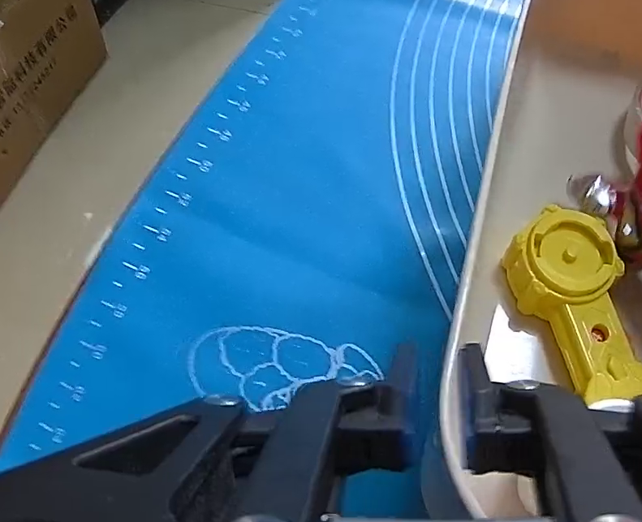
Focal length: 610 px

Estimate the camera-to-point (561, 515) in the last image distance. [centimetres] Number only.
6.1

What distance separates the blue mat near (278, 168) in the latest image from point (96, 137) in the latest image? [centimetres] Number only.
68.4

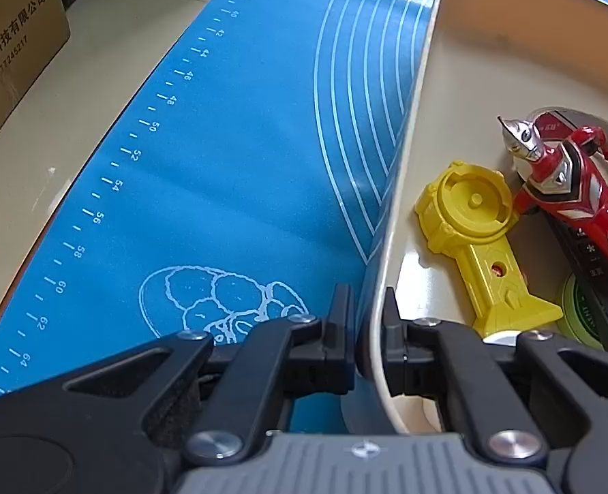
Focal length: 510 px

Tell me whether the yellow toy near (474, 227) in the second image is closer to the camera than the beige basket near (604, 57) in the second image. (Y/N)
Y

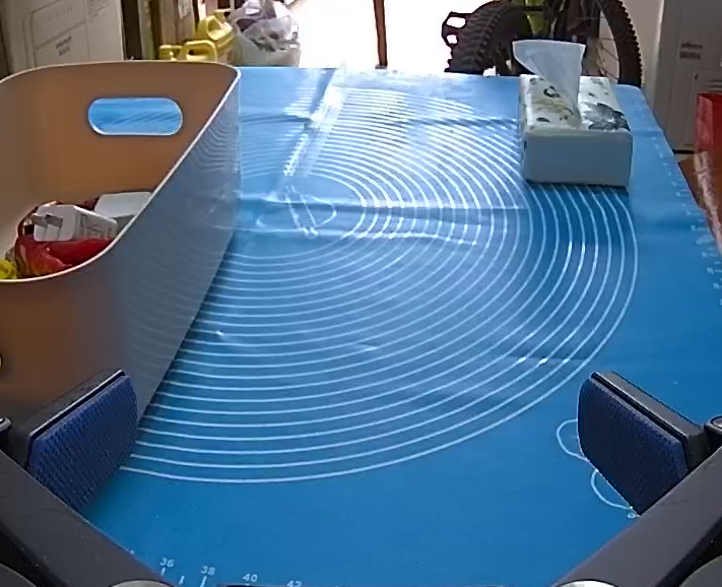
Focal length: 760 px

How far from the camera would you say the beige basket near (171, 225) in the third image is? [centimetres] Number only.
38.6

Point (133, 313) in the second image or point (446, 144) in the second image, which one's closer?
point (133, 313) in the second image

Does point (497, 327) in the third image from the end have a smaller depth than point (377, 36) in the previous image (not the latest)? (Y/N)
Y

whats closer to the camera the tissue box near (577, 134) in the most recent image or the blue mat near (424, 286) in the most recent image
blue mat

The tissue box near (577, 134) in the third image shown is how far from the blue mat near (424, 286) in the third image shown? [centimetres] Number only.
19.6

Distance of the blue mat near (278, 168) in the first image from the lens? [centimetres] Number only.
27.4

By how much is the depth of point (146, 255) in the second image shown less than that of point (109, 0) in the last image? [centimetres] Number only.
113.8

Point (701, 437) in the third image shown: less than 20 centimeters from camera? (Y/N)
Y

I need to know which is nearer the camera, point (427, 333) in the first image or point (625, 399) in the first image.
point (625, 399) in the first image

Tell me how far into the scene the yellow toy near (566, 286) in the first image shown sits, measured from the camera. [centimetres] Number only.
21.3

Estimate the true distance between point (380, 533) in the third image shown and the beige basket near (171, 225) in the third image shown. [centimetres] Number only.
18.6

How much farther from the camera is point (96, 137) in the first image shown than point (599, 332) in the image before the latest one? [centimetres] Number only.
66.9

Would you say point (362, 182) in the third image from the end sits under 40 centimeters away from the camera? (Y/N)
Y

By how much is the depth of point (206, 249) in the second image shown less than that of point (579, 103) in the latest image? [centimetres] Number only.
37.5

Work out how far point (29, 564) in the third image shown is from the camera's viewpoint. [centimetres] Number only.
6.6

